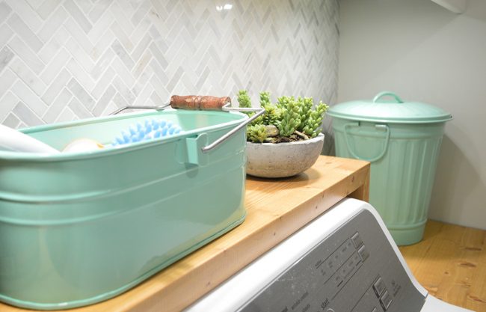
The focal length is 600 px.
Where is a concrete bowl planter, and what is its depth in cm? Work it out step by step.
Pixel: (283, 157)
Edges: (247, 164), (321, 150)
Span in pixels = √((321 − 247)² + (164 − 150)²) = 75 px
Actual span ≈ 12.1 cm
Depth = focal length × actual span ÷ span in pixels = 600 × 12.1 ÷ 75 = 96.8 cm
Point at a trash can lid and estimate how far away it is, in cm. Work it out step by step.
Pixel: (389, 111)
Edges: (330, 108), (451, 115)
Span in pixels = √((451 − 330)² + (115 − 108)²) = 121 px
Actual span ≈ 30.8 cm
Depth = focal length × actual span ÷ span in pixels = 600 × 30.8 ÷ 121 = 152.7 cm
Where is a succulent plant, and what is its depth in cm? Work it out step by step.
Pixel: (284, 118)
Edges: (239, 106), (322, 118)
Span in pixels = √((322 − 239)² + (118 − 106)²) = 84 px
Actual span ≈ 13.7 cm
Depth = focal length × actual span ÷ span in pixels = 600 × 13.7 ÷ 84 = 97.9 cm
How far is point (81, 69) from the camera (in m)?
0.915
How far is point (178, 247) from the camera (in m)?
0.695
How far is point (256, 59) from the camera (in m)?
1.304
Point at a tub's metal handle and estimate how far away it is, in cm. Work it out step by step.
Pixel: (201, 105)
Edges: (113, 111), (261, 114)
Span in pixels = √((261 − 113)² + (114 − 111)²) = 148 px
Actual span ≈ 20.6 cm
Depth = focal length × actual span ÷ span in pixels = 600 × 20.6 ÷ 148 = 83.5 cm
